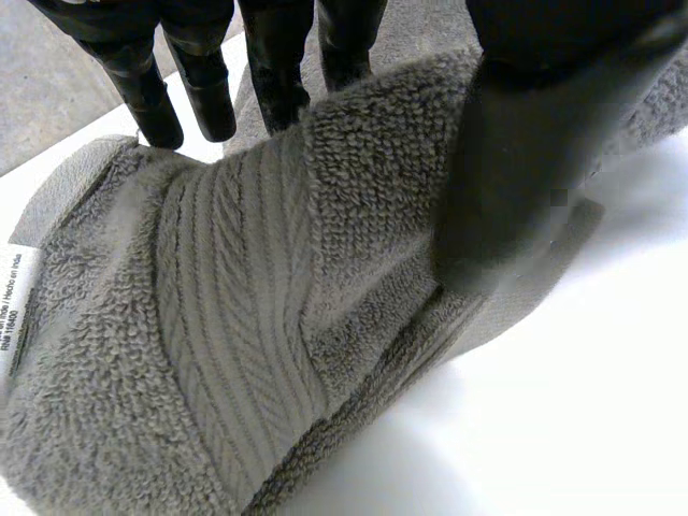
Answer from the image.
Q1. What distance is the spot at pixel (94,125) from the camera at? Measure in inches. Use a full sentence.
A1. From the viewpoint of this photo, the spot at pixel (94,125) is 25 inches away.

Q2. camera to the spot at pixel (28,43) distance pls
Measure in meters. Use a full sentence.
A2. In this image, the depth of the spot at pixel (28,43) is roughly 0.57 meters.

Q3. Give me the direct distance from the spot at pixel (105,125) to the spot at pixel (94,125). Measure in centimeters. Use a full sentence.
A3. The distance separating the spot at pixel (105,125) and the spot at pixel (94,125) is roughly 3 centimeters.

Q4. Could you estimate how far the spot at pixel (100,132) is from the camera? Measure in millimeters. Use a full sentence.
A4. Looking through the camera, the spot at pixel (100,132) is about 596 millimeters away.

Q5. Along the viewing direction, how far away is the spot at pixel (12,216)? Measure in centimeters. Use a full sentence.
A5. From the lens, the spot at pixel (12,216) is about 47 centimeters away.

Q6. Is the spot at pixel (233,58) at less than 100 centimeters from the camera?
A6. Yes

